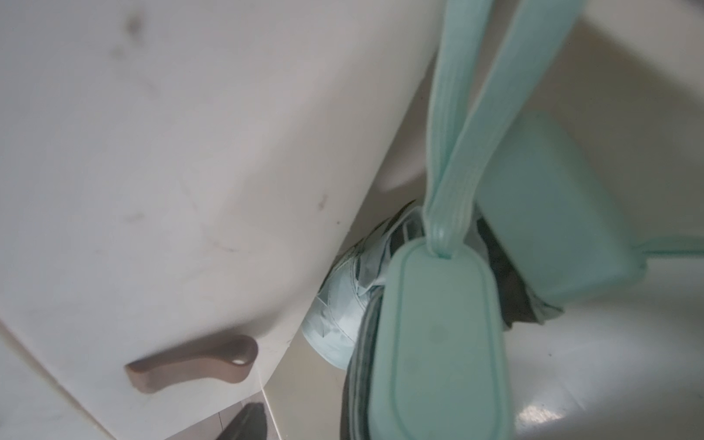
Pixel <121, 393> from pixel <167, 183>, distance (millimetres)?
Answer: 83 millimetres or so.
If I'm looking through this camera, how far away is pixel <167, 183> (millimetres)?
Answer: Pixel <167, 183> sits about 50 millimetres away.
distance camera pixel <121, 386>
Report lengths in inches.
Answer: I'd say 3.5 inches.
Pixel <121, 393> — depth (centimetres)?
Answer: Maybe 9.0 centimetres.
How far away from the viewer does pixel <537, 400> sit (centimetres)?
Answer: Estimated at 12.4 centimetres.
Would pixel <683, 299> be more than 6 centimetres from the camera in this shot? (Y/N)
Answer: Y
